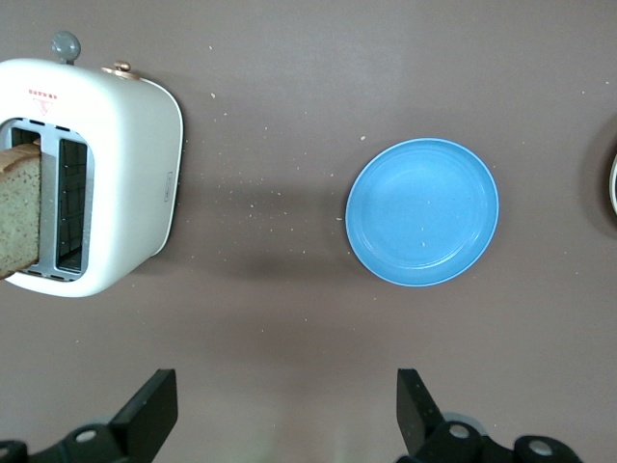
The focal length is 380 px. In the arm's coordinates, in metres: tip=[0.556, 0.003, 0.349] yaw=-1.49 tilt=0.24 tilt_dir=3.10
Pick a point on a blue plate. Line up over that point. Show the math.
Blue plate: at (422, 203)
Where the gripper would land: (311, 197)
Offset right in the image ≈ 0.150 m
Offset up in the image ≈ -0.008 m
Image right, in the arm's axes = (cos(yaw), sin(yaw)) = (cos(-1.49), sin(-1.49)) = (0.081, -0.997)
Image up, in the arm's axes = (-sin(yaw), cos(yaw)) = (0.997, 0.081)
Move = offset right × image right + offset up × image up = 0.150 × (0.081, -0.997) + (-0.008) × (0.997, 0.081) = (0.004, -0.150) m
Target = tip + move = (0.556, 0.003) + (0.004, -0.150) = (0.560, -0.147) m
Distance to move = √(0.004² + (-0.150)²) = 0.150 m
Lined up already (within 0.02 m)? 0.150 ≥ 0.02, so no
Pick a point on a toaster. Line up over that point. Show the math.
Toaster: at (106, 124)
Where the gripper would land: (311, 197)
Offset right in the image ≈ -0.172 m
Offset up in the image ≈ 0.103 m
Image right, in the arm's axes = (cos(yaw), sin(yaw)) = (cos(-1.49), sin(-1.49)) = (0.081, -0.997)
Image up, in the arm's axes = (-sin(yaw), cos(yaw)) = (0.997, 0.081)
Move = offset right × image right + offset up × image up = -0.172 × (0.081, -0.997) + 0.103 × (0.997, 0.081) = (0.089, 0.180) m
Target = tip + move = (0.556, 0.003) + (0.089, 0.180) = (0.645, 0.183) m
Distance to move = √(0.089² + 0.180²) = 0.201 m
Lined up already (within 0.02 m)? 0.201 ≥ 0.02, so no
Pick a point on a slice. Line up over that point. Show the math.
Slice: at (20, 161)
Where the gripper would land: (311, 197)
Offset right in the image ≈ -0.240 m
Offset up in the image ≈ 0.076 m
Image right, in the arm's axes = (cos(yaw), sin(yaw)) = (cos(-1.49), sin(-1.49)) = (0.081, -0.997)
Image up, in the arm's axes = (-sin(yaw), cos(yaw)) = (0.997, 0.081)
Move = offset right × image right + offset up × image up = -0.240 × (0.081, -0.997) + 0.076 × (0.997, 0.081) = (0.056, 0.245) m
Target = tip + move = (0.556, 0.003) + (0.056, 0.245) = (0.612, 0.248) m
Distance to move = √(0.056² + 0.245²) = 0.251 m
Lined up already (within 0.02 m)? 0.251 ≥ 0.02, so no
